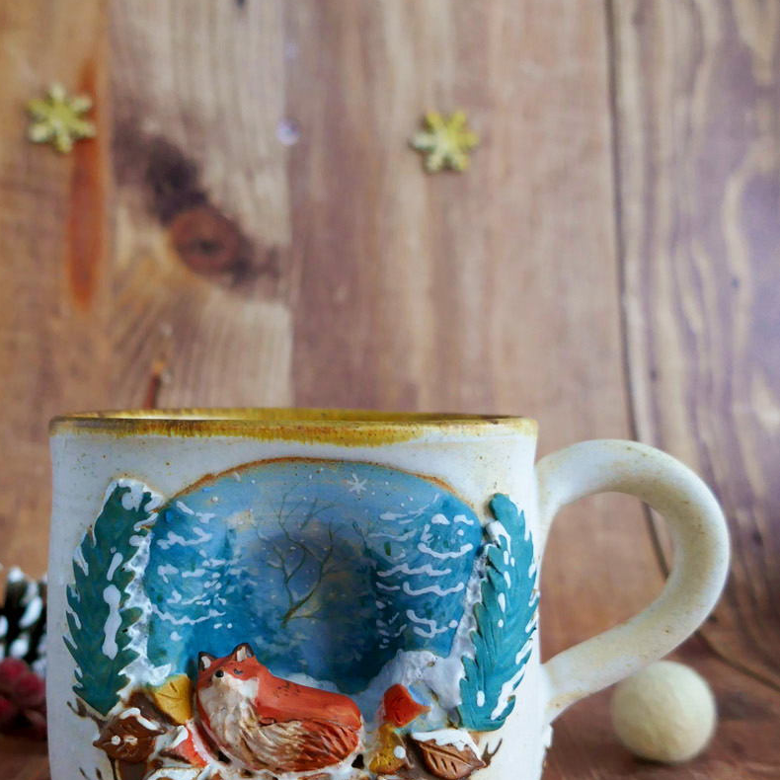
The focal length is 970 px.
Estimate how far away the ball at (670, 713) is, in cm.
24.5
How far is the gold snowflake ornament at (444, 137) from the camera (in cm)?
44.6
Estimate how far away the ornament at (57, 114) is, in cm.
41.8
